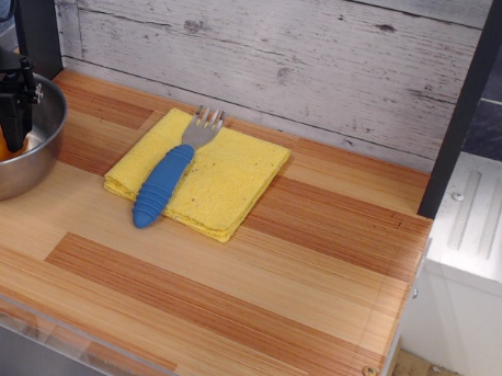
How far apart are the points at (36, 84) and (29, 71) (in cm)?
1.3
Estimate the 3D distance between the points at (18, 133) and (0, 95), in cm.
3.1
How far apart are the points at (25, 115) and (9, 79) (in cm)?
4.0
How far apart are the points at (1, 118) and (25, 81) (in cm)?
3.1
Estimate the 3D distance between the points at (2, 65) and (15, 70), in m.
0.010
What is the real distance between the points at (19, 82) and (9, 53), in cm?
2.0
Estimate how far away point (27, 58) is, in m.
0.425
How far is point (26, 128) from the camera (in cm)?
47.2
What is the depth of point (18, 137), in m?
0.450
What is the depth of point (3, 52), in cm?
43.3
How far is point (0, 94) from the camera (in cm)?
42.7
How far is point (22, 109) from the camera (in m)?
0.440
